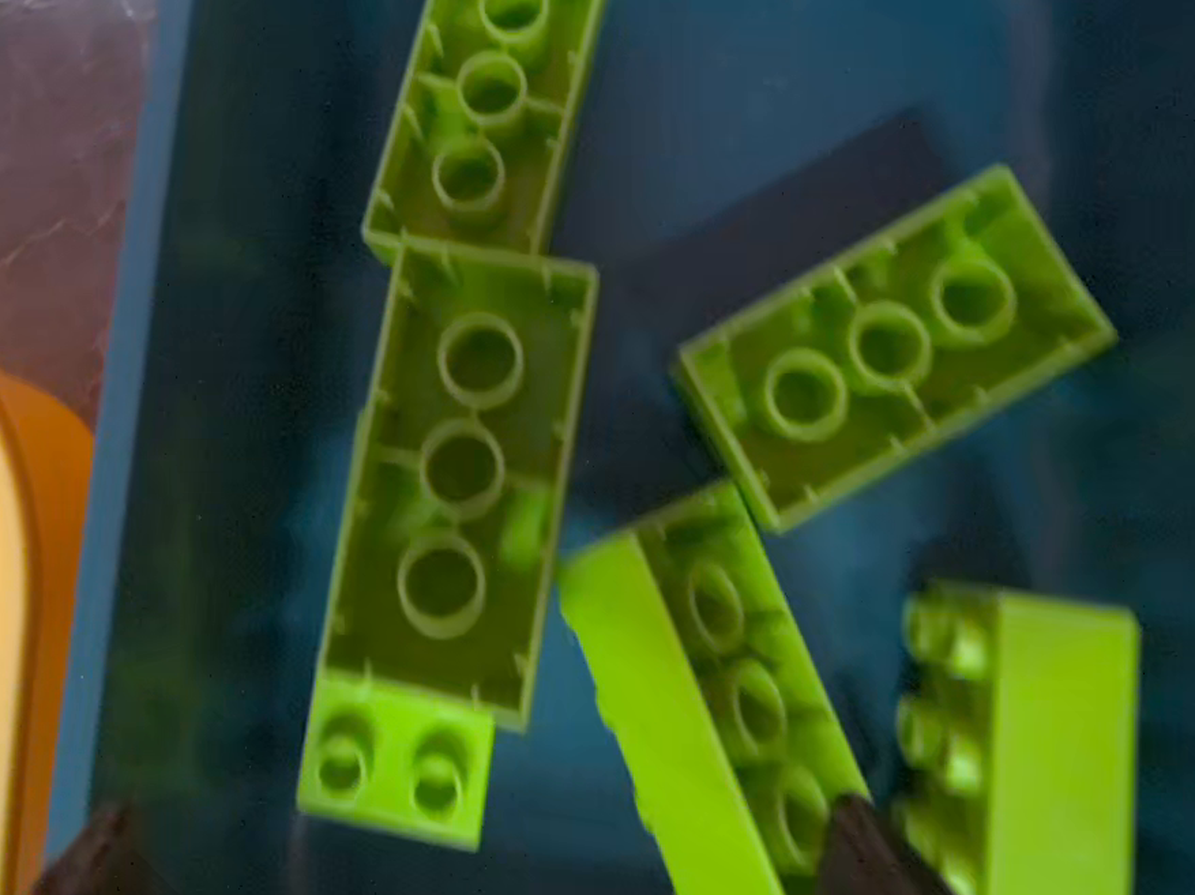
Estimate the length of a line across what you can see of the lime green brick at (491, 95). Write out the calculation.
Real size: about 3.3 cm
Opposite edges: (405, 74), (577, 116)
Size in pixels = sqrt((577 - 405)^2 + (116 - 74)^2) = 177 px
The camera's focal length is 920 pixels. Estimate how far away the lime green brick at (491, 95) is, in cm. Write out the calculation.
Distance from the camera = focal length * real size / size in pixels = 920 * 3.3 / 177 = 17.2 cm
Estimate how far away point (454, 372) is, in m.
0.146
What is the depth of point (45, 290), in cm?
19.7
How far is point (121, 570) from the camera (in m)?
0.118
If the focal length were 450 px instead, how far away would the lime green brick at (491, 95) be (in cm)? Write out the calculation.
Distance from the camera = focal length * real size / size in pixels = 450 * 3.3 / 177 = 8.4 cm
